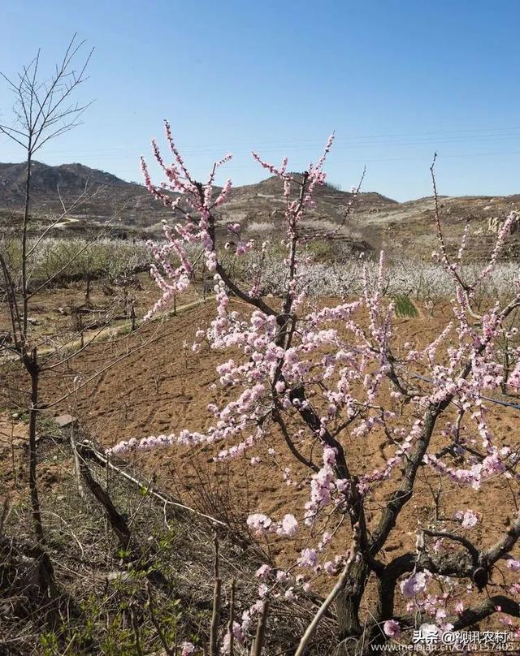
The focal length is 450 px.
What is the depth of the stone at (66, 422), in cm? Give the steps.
Endpoints: (55, 424), (75, 418)
Actual size ≈ 28.1 cm
Size in pixels = sqrt((75 - 55)^2 + (424 - 418)^2) = 21 px
Distance = focal length * actual size / size in pixels = 450 * 28.1 / 21 = 602.1 cm
